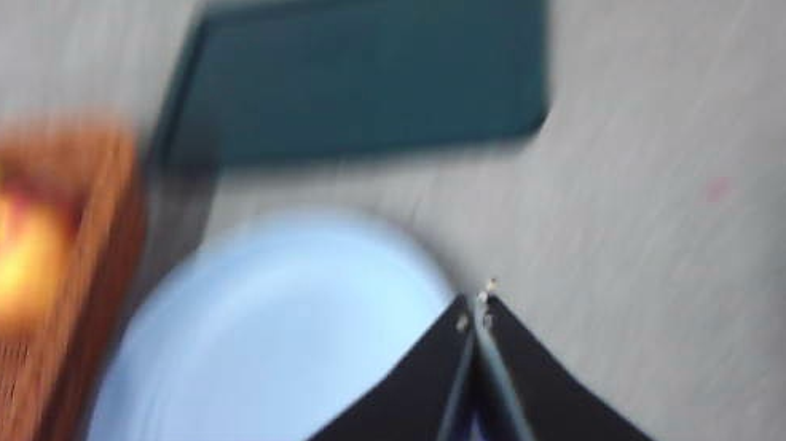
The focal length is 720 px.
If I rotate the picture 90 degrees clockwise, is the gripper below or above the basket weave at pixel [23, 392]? below
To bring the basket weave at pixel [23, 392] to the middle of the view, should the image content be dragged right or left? right
